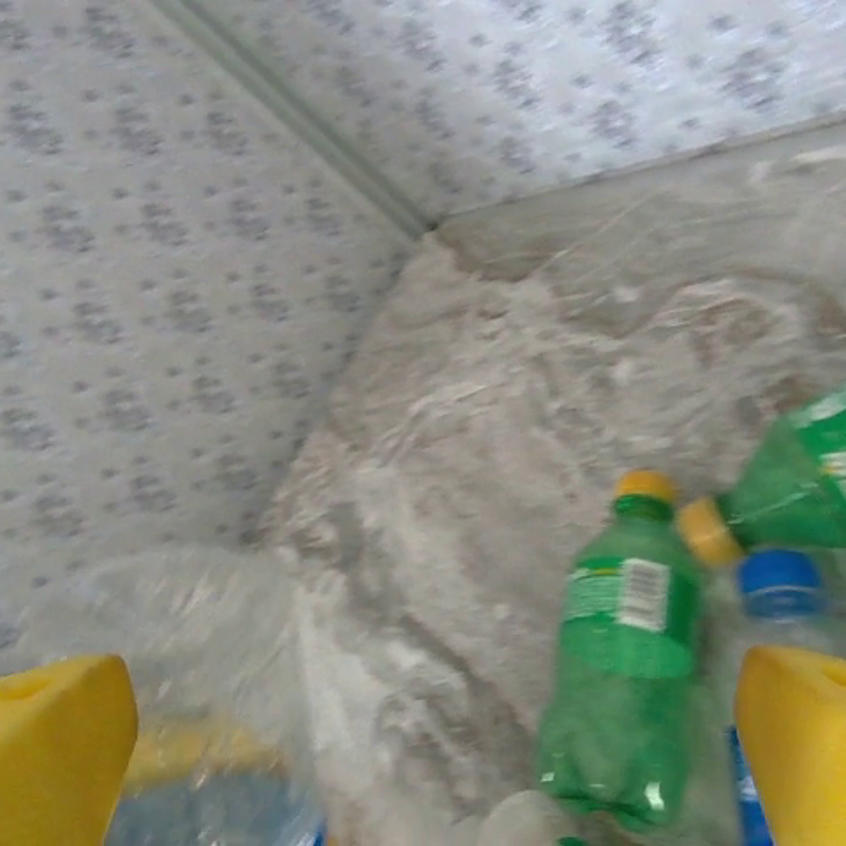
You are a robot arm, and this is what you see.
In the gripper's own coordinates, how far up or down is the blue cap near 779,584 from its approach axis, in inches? The up/down move of the end effector in its own frame that lines it up with the blue cap near 779,584 is 3.9 inches down.
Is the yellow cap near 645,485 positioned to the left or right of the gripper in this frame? Hmm, right.
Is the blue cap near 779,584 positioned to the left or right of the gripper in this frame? Hmm, right.
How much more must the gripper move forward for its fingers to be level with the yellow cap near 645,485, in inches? 9.0 inches along the approach axis.
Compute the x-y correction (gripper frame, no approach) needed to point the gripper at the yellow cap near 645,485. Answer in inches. You'd move 4.3 inches to the right and 4.1 inches down.
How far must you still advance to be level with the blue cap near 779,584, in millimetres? Looks like 146 millimetres.
